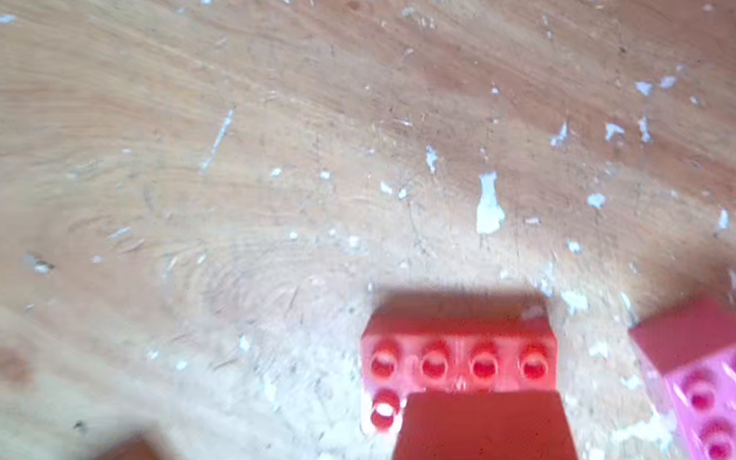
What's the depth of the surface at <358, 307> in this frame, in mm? 209
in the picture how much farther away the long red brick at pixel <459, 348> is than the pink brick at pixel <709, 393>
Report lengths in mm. 35
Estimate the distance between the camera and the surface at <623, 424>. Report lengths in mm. 200
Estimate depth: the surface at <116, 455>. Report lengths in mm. 233
